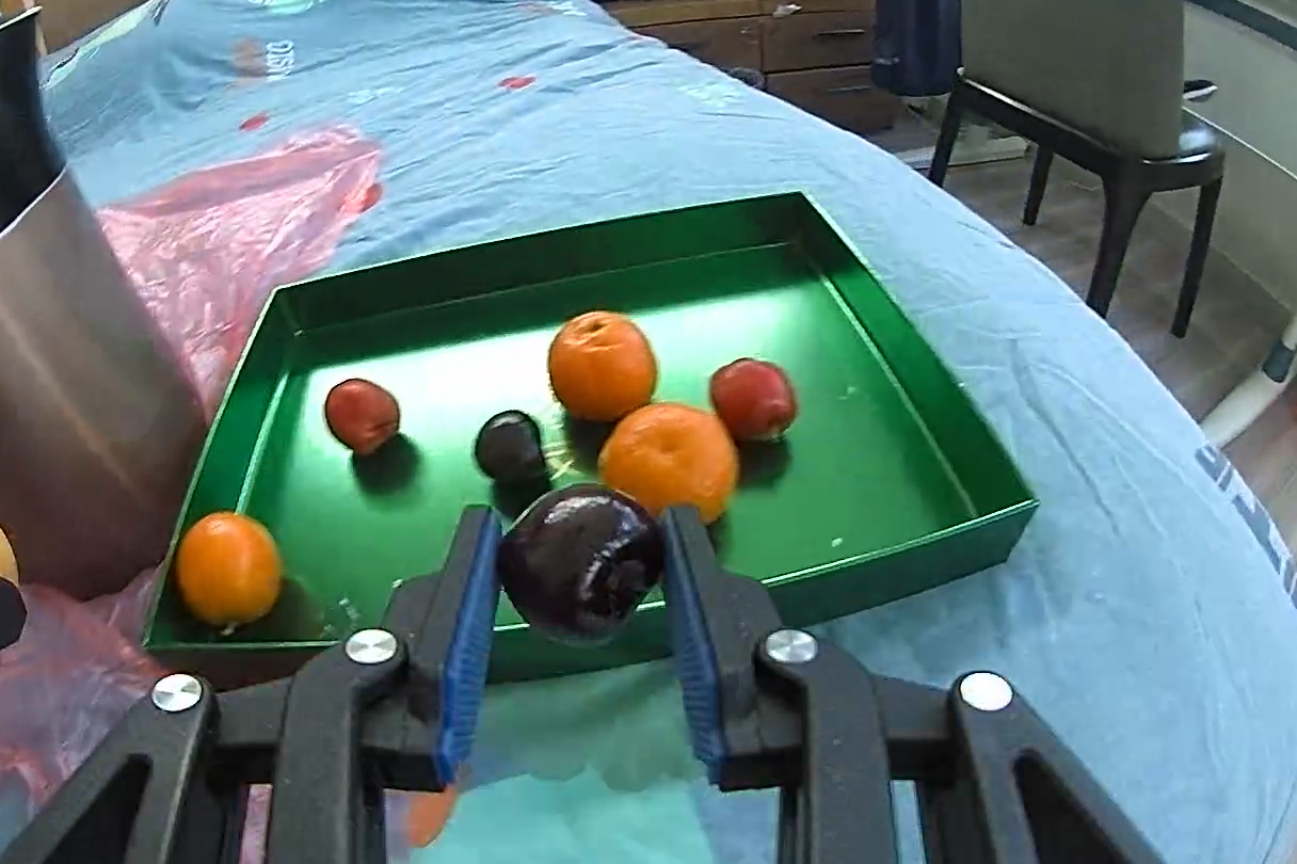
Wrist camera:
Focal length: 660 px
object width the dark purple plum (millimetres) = 26
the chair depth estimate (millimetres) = 637
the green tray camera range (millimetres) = 216
